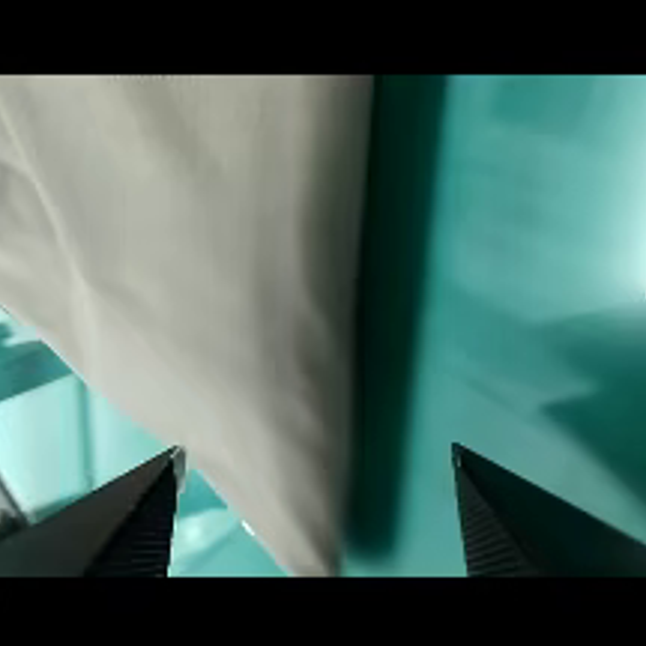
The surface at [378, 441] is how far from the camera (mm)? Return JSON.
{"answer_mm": 180}
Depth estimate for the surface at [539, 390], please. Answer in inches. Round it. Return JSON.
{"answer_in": 5}
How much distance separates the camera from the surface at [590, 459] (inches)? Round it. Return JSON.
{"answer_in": 5}
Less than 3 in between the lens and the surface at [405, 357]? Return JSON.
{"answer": false}
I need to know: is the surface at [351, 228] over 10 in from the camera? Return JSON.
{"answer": false}
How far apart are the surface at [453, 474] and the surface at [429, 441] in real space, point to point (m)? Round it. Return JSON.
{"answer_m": 0.01}
